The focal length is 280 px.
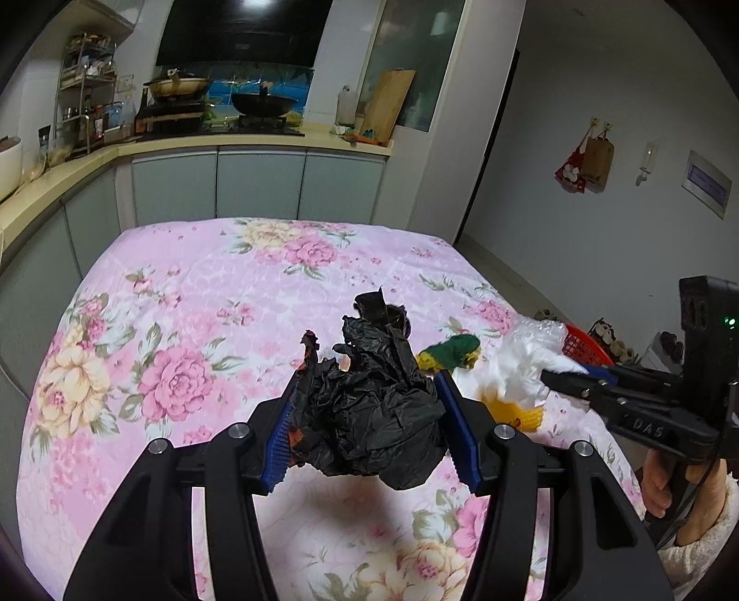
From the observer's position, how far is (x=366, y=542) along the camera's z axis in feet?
0.474

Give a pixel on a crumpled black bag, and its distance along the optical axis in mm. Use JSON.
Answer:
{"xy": [374, 407], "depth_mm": 81}

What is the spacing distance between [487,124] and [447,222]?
1.650 feet

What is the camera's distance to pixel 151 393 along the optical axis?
184mm

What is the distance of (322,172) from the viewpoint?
111.4 cm

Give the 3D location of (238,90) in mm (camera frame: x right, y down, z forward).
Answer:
(-701, -1166, 1081)

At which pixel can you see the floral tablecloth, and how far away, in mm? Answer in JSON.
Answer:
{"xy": [184, 296], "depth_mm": 280}

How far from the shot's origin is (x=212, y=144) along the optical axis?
2.716 feet

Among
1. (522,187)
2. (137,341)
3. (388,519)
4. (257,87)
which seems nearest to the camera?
(388,519)

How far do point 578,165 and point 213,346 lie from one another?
225.8 cm

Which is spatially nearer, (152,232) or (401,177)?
(152,232)

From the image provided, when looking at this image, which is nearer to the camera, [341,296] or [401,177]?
[341,296]

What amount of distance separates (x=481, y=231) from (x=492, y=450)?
8.849 feet

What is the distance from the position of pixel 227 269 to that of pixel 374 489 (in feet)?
1.008

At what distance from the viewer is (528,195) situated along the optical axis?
1933mm

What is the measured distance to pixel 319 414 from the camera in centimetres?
8.7

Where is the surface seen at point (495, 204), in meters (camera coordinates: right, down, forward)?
(1.131, -0.911, 2.243)

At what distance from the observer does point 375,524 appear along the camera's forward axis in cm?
15.7

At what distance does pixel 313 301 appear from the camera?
1.098 feet
